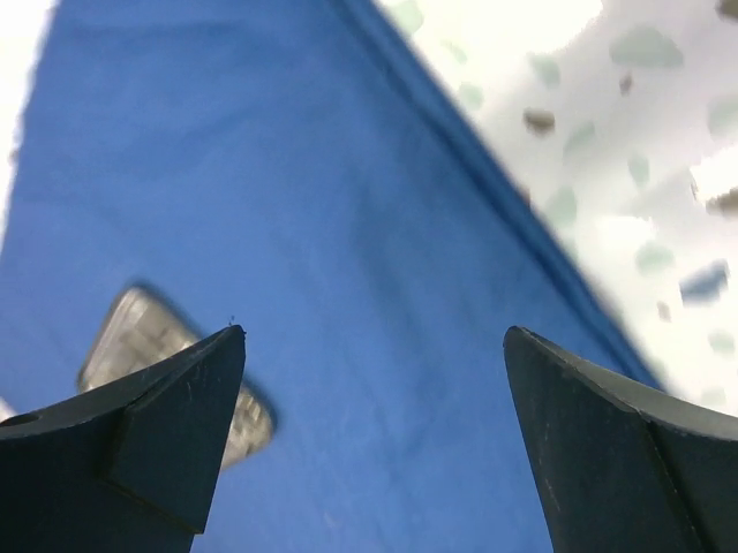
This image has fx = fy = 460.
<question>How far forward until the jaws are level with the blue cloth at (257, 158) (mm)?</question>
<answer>Still 121 mm.</answer>
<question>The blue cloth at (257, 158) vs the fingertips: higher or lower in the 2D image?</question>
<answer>In the 2D image, the blue cloth at (257, 158) appears higher than the fingertips.</answer>
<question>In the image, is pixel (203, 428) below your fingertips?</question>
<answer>Yes.</answer>
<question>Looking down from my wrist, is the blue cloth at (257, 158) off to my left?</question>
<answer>yes</answer>
